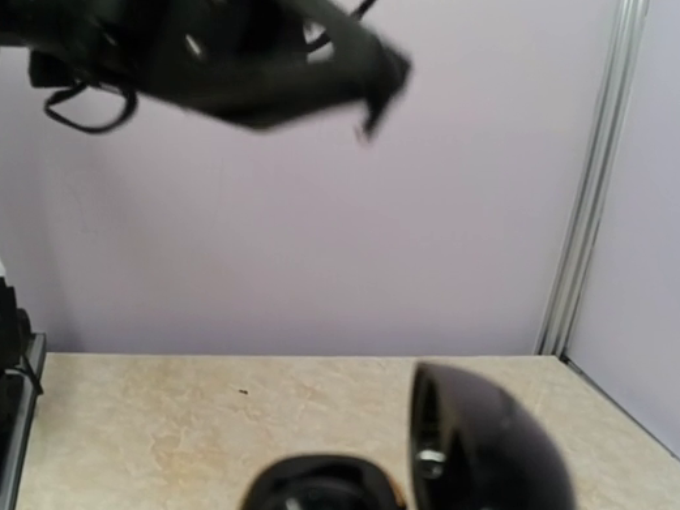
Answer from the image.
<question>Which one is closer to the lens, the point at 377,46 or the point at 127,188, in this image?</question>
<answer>It's the point at 377,46.</answer>
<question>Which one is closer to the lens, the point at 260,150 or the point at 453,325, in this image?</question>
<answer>It's the point at 260,150.</answer>
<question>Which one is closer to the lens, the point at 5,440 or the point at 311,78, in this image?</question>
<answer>It's the point at 311,78.</answer>
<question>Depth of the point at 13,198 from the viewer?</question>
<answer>71.9 centimeters or so.</answer>
